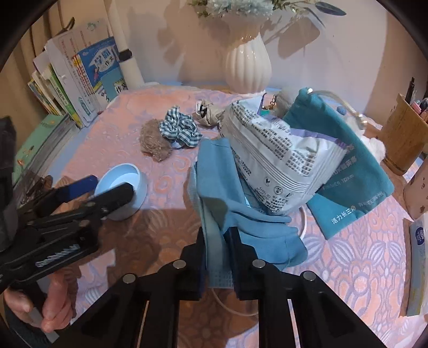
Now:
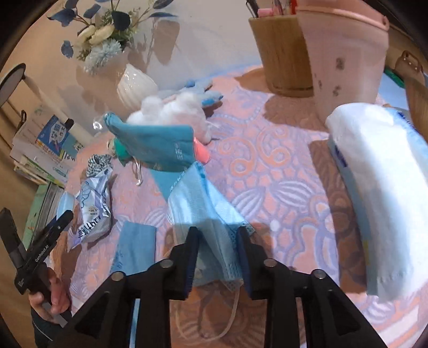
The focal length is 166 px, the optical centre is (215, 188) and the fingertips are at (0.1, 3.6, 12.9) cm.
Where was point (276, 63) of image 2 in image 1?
[400, 145]
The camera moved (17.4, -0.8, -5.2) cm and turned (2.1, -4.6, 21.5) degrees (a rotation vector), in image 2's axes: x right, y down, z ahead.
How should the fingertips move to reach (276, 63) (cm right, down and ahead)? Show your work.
Match in image 1: (400, 145)
Lens distortion: too large to triangulate
Depth by eye ≈ 15.6 cm
Right of the camera ≈ 7.8 cm
Down from the camera ≈ -16.1 cm
Offset = (right, down, depth) − fingertips = (7.8, -16.1, 15.6) − (0.1, 3.6, 12.9) = (7.7, -19.7, 2.7) cm
Between the fingers? no
